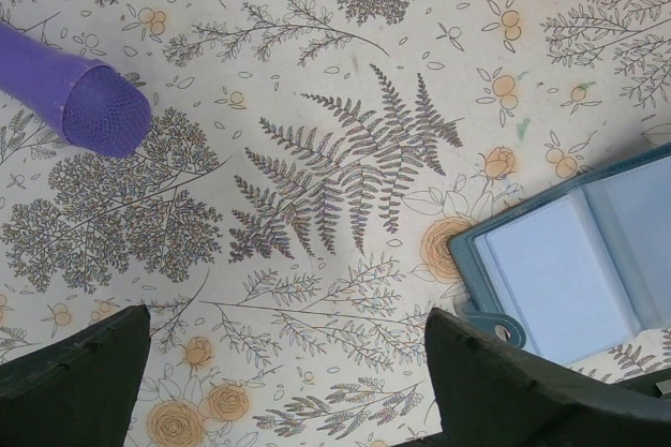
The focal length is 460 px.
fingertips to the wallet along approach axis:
9 cm
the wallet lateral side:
right
